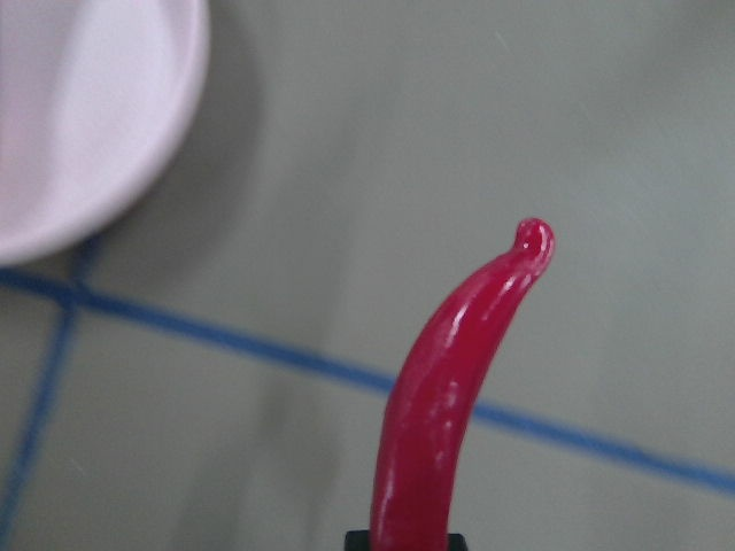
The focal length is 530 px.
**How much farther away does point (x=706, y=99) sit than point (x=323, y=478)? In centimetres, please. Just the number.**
4.2

